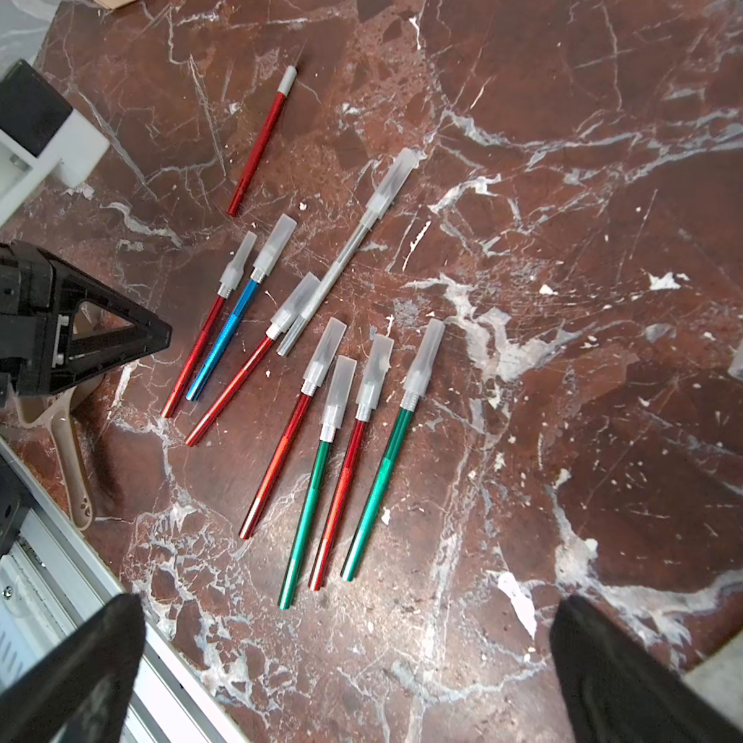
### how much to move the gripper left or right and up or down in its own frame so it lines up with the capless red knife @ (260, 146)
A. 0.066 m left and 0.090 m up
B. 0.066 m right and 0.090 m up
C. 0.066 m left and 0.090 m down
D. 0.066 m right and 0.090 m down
A.

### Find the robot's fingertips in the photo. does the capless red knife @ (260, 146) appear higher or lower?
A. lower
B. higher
B.

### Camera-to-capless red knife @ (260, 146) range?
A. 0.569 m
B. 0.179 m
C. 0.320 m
C.

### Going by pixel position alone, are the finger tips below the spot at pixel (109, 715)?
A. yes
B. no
B.

